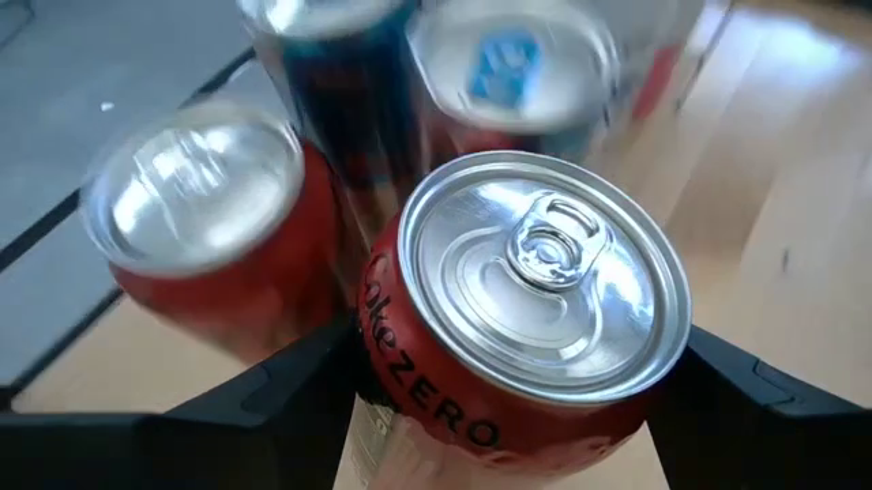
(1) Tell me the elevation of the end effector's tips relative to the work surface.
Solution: around 14.6 cm
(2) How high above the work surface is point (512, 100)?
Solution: around 17.4 cm
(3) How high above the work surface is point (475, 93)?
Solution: around 17.4 cm
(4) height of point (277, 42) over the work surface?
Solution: around 17.1 cm
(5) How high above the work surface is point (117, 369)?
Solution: around 4.8 cm
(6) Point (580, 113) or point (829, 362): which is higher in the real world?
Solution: point (580, 113)
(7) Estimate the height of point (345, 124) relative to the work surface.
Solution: around 14.5 cm
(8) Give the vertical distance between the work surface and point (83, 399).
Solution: around 4.8 cm
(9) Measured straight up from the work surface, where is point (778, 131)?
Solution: around 0.0 cm
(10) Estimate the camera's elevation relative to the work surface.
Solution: around 25.2 cm
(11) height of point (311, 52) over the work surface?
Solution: around 17.1 cm
